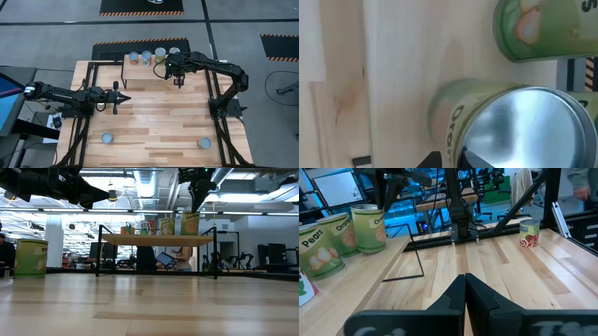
**Question:** how far do I still have to push forward to be even with the orange-labelled can at pixel (515, 147)
(Unit: cm) Digits only.
**Answer:** 1.9

**Question:** I'm aiming for the orange-labelled can at pixel (515, 147): left or right from here?
**Answer:** right

